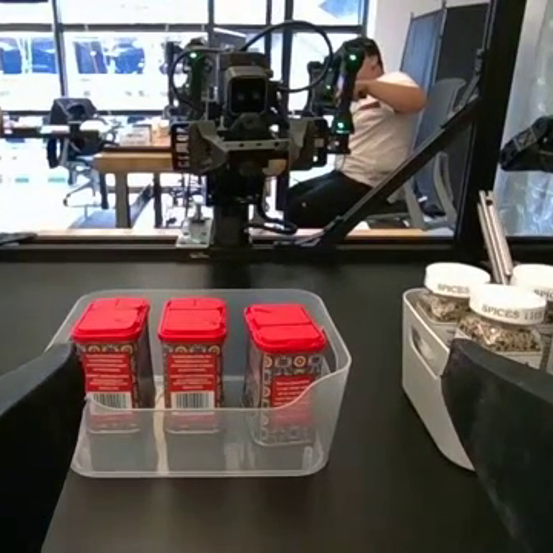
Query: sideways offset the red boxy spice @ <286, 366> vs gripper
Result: That's 3.2 cm to the right.
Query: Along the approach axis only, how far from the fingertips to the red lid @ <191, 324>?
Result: About 20.1 cm, forward only.
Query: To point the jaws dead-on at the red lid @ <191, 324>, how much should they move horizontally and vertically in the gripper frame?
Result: Move 2.9 cm to the left and 8.3 cm down.
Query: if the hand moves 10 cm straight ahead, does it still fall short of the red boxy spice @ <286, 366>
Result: Yes.
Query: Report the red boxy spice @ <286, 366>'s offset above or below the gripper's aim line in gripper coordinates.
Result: Move 10.0 cm down.
